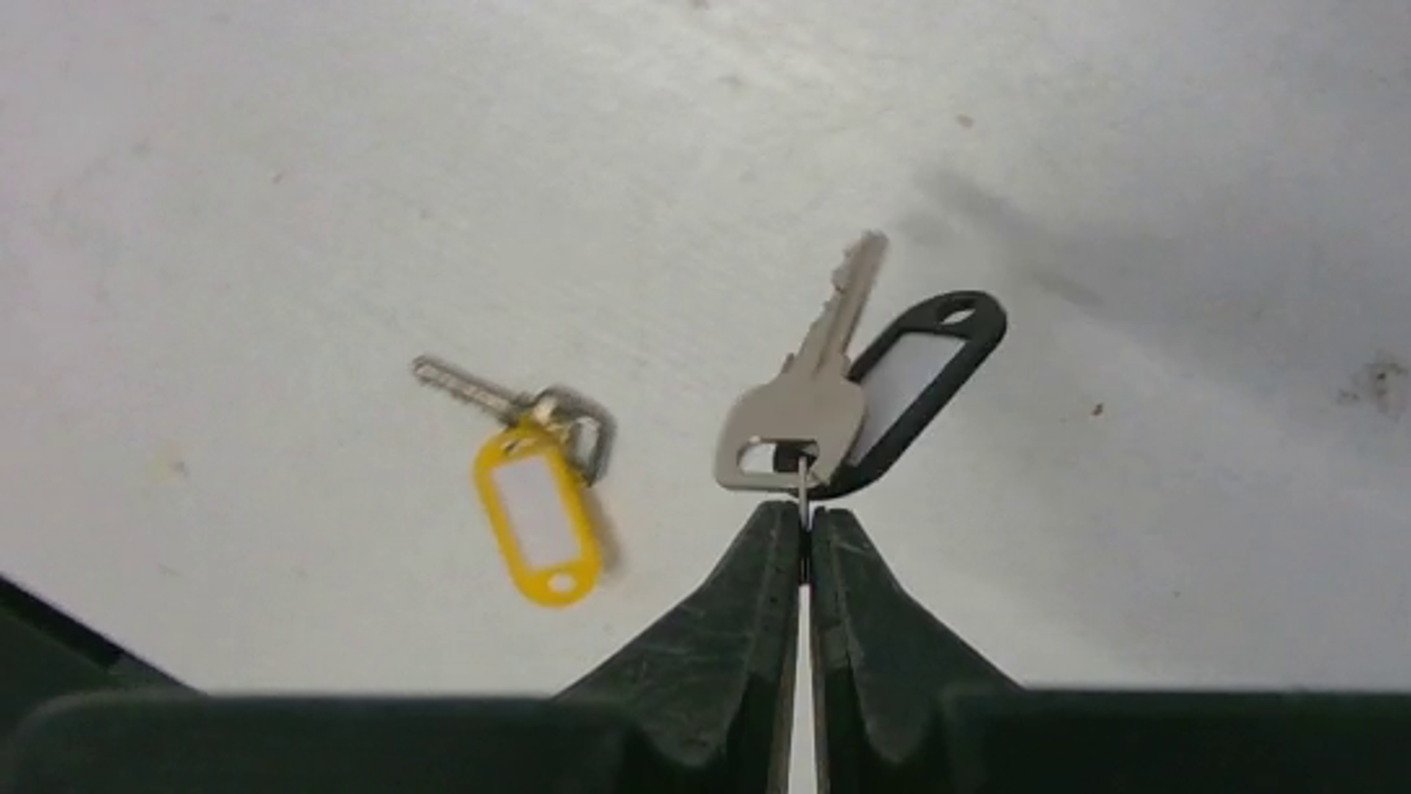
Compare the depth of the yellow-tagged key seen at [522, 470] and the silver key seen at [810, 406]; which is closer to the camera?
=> silver key
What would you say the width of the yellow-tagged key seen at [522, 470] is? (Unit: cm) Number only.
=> 2.2
